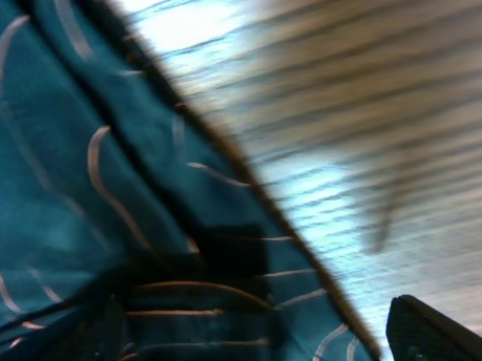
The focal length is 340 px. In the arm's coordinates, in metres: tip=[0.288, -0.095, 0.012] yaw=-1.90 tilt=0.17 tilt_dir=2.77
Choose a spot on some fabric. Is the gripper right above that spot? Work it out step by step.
Fabric: pixel (117, 267)
Spot straight below the gripper: (254, 312)
Offset right in the picture ≈ -0.043 m
Offset up in the picture ≈ 0.002 m
Picture right, in the arm's axes = (cos(yaw), sin(yaw)) = (cos(-1.90), sin(-1.90)) = (-0.323, -0.946)
Picture up, in the arm's axes = (-sin(yaw), cos(yaw)) = (0.946, -0.323)
Move = offset right × picture right + offset up × picture up = -0.043 × (-0.323, -0.946) + 0.002 × (0.946, -0.323) = (0.016, 0.040) m
New position = tip + move = (0.288, -0.095) + (0.016, 0.040) = (0.304, -0.055) m
Distance to move = √(0.016² + 0.040²) = 0.043 m
Lined up (within 0.02 m)? 0.043 ≥ 0.02, so no
